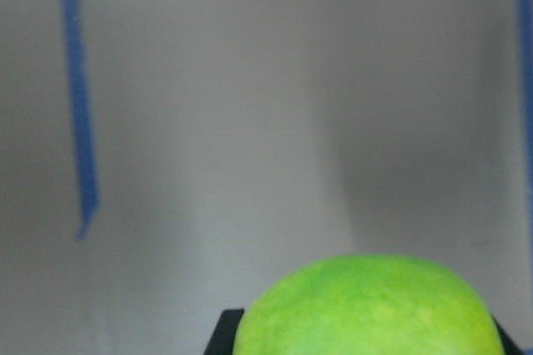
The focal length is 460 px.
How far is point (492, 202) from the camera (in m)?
0.26
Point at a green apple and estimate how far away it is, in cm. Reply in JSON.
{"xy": [352, 326], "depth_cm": 12.9}
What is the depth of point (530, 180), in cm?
25.6
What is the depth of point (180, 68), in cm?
24.3
